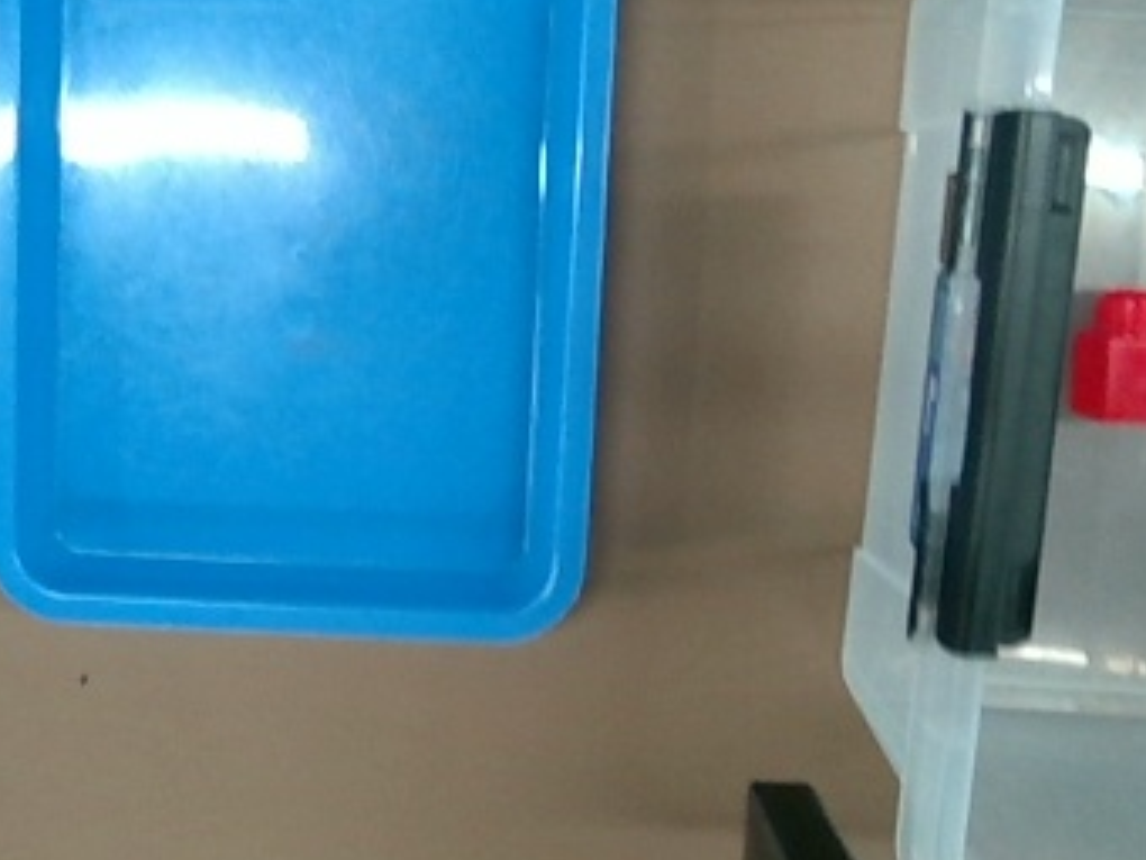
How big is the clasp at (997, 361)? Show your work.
Physical size ≈ 17.7 cm
Opposite edges: (960, 657), (1029, 108)
Size in the image = √((1029 − 960)² + (657 − 108)²) = 553 px
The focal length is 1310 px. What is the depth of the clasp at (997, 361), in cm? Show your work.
Distance from the camera = focal length × physical size / size in the image = 1310 × 17.7 / 553 = 41.9 cm
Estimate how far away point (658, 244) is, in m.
0.586
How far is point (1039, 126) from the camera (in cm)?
40.9
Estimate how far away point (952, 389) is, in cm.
43.4
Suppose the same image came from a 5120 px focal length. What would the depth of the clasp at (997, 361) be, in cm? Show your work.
Distance from the camera = focal length × physical size / size in the image = 5120 × 17.7 / 553 = 163.9 cm
